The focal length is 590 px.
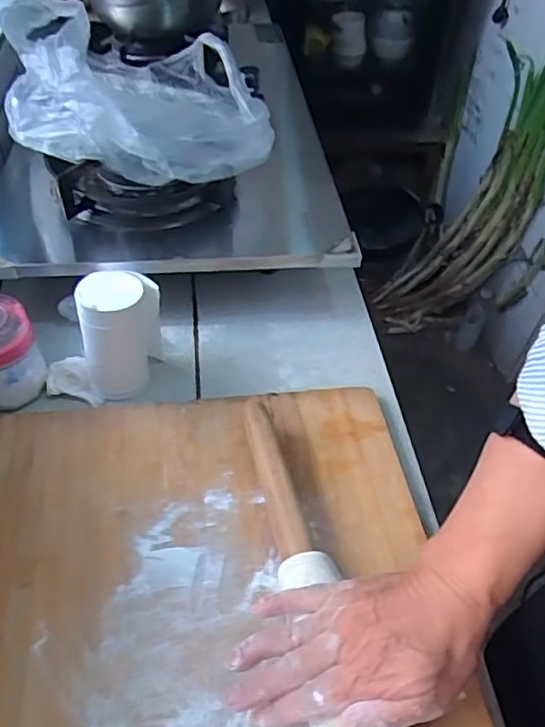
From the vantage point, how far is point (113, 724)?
40.4cm

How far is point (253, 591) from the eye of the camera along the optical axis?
18.85 inches

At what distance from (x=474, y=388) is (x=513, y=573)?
141.5cm

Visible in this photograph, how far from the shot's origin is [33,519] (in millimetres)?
509

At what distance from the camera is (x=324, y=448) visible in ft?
1.923

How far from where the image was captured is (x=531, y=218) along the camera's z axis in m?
1.612

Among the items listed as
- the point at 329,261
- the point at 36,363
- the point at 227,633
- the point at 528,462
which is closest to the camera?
the point at 528,462

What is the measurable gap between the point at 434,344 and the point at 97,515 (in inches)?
58.20

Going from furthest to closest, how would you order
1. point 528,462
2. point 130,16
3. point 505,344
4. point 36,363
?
point 505,344, point 130,16, point 36,363, point 528,462

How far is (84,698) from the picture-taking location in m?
0.414

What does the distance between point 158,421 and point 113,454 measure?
0.186 feet

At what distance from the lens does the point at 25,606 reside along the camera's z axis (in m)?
0.457

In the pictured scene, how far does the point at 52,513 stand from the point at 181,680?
0.187 meters

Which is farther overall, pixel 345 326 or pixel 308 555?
pixel 345 326

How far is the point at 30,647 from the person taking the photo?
1.429 feet

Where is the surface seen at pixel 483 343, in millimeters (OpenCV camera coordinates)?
(624, -57, 1789)

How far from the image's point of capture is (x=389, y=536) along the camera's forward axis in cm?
53.1

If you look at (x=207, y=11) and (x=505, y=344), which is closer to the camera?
(x=207, y=11)

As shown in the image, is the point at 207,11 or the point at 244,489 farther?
the point at 207,11

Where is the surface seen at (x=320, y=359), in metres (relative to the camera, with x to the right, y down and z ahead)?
(0.056, -0.004, 0.699)

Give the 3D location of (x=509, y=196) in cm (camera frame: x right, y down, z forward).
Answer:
(63.1, -44.1, 164.0)

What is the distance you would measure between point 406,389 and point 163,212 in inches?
46.28

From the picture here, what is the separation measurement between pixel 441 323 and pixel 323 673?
1.570 m
